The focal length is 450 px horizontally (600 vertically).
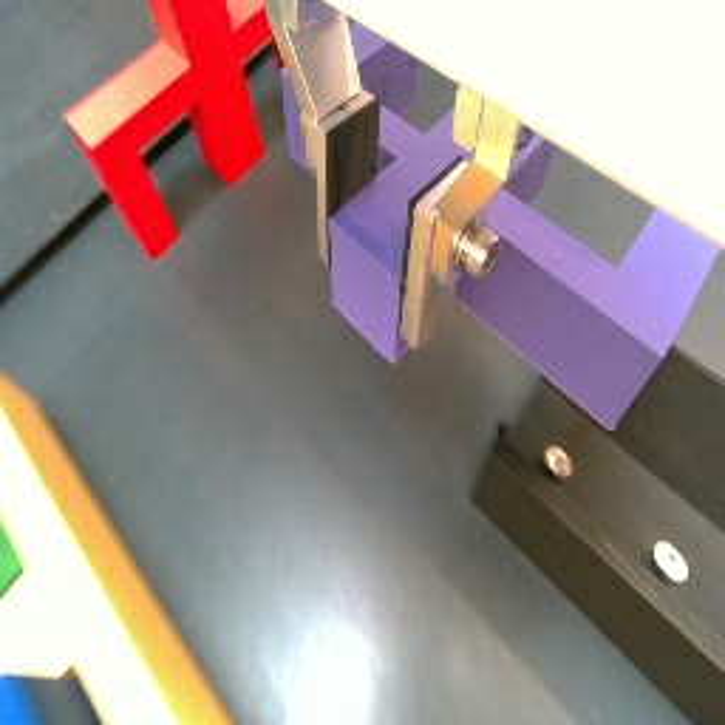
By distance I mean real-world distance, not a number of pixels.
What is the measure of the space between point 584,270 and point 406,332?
0.191ft

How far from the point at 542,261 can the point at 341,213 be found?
2.62 inches

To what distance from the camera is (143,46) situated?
0.304 metres

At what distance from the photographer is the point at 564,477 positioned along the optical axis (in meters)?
0.200

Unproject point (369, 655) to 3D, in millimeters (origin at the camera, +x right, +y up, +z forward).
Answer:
(7, -92, 186)

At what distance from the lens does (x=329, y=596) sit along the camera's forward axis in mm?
197

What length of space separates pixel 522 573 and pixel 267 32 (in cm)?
26.1

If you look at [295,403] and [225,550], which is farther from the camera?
[295,403]

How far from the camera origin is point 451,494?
209 mm

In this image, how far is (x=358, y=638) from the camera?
189 millimetres

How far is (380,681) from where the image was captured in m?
0.183

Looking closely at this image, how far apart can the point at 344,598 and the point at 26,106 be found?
0.288m

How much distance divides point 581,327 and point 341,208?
85 millimetres

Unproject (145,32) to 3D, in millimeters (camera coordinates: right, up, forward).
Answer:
(-144, 173, 304)

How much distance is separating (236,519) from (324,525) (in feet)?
0.141

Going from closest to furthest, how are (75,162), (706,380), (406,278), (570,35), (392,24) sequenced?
(570,35)
(392,24)
(406,278)
(706,380)
(75,162)

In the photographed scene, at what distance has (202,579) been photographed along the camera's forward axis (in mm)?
204

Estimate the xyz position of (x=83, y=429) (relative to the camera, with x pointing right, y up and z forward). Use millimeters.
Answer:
(-147, -26, 239)

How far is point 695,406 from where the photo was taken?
0.603 feet

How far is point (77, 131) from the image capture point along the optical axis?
228 mm

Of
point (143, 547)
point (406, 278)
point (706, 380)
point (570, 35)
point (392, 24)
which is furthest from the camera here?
point (143, 547)

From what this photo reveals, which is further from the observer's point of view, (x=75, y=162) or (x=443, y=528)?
(x=75, y=162)

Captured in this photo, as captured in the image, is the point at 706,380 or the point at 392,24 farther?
the point at 706,380
